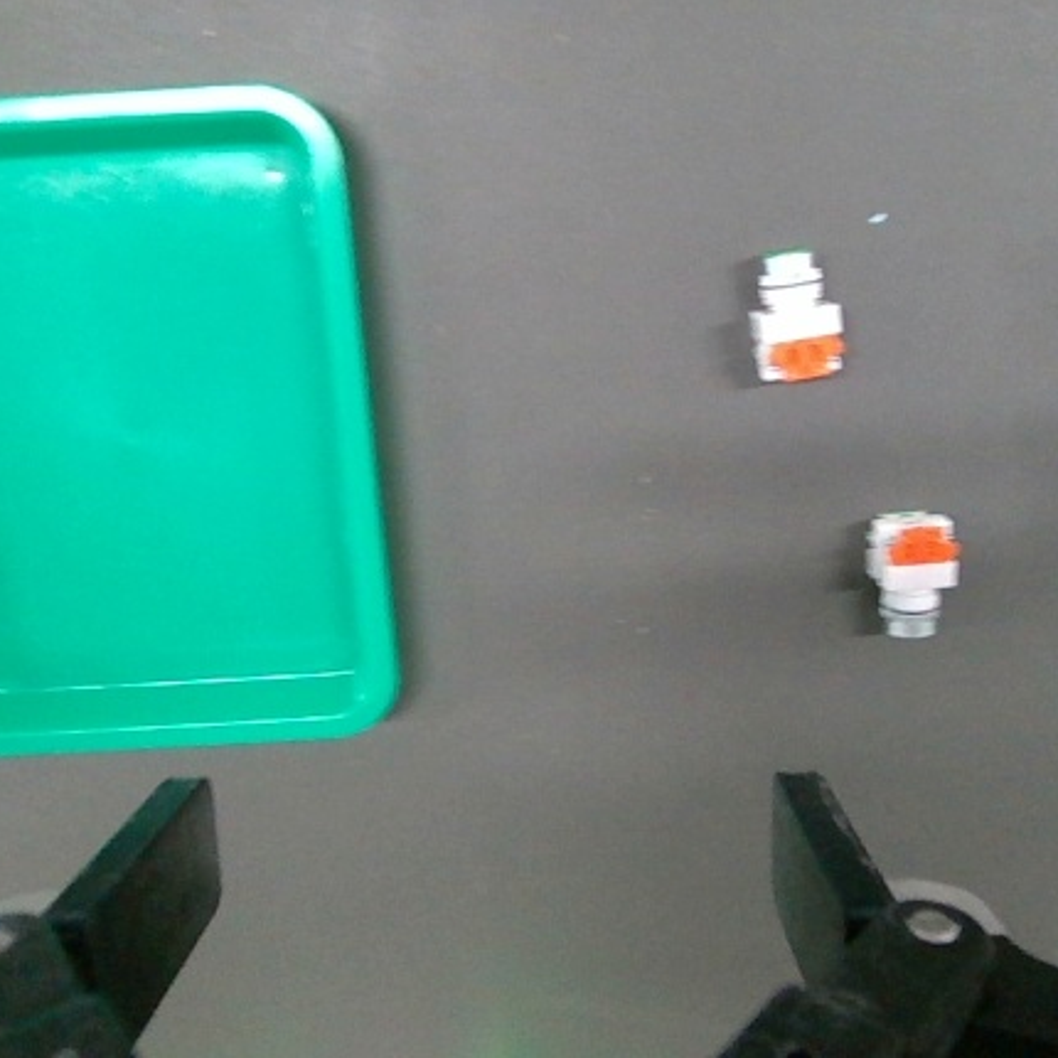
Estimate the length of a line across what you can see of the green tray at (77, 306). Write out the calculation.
Physical span ≈ 33.2 cm
Edge pixels: (48, 96), (116, 747)
Span in pixels = √((116 - 48)² + (747 - 96)²) = 655 px
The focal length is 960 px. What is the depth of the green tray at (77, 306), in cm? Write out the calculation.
Distance from the camera = focal length × physical span / span in pixels = 960 × 33.2 / 655 = 48.7 cm
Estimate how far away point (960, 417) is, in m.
0.504
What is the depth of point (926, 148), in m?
0.468
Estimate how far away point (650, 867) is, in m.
0.572
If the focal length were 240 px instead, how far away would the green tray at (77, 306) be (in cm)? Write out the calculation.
Distance from the camera = focal length × physical span / span in pixels = 240 × 33.2 / 655 = 12.2 cm
